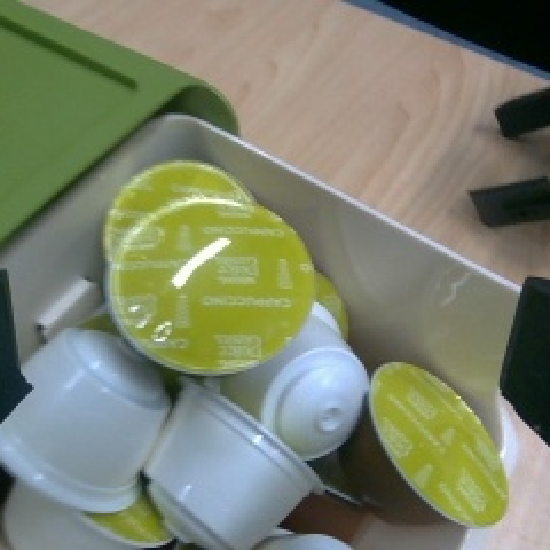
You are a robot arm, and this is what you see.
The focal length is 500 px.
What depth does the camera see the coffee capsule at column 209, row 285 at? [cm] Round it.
13 cm
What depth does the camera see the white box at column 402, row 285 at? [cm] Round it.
16 cm
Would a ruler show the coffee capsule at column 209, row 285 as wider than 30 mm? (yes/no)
yes
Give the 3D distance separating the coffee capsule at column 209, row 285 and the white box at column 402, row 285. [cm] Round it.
7 cm
